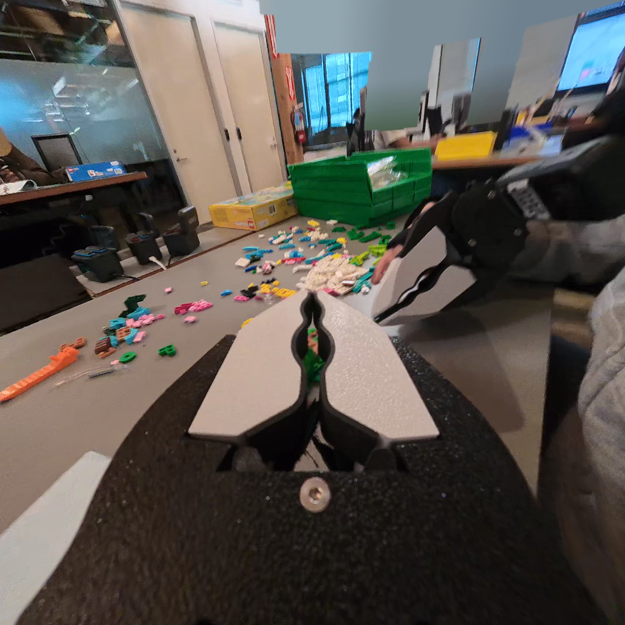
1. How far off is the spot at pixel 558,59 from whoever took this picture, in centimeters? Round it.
approximately 381 centimeters
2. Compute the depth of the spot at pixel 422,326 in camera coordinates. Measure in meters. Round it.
approximately 0.27 meters
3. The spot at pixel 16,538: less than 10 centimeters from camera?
no
